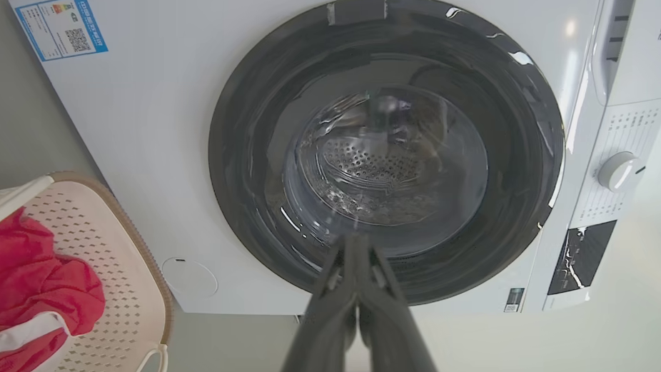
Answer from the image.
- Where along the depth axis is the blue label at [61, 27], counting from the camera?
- Approximately 0.501 metres.
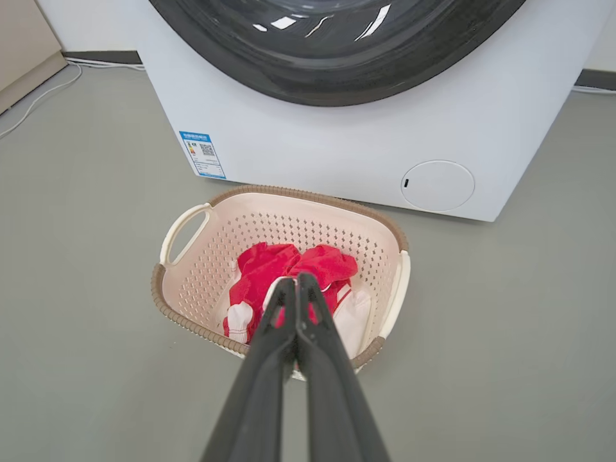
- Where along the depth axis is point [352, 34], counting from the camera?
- Approximately 0.401 metres.
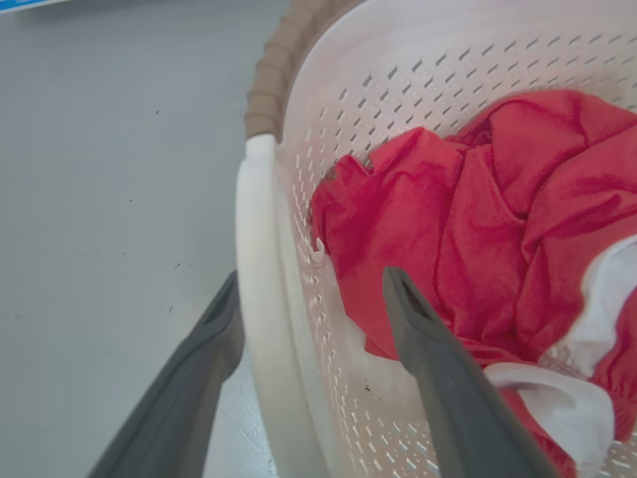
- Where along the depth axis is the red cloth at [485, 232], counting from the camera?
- Approximately 0.176 metres.
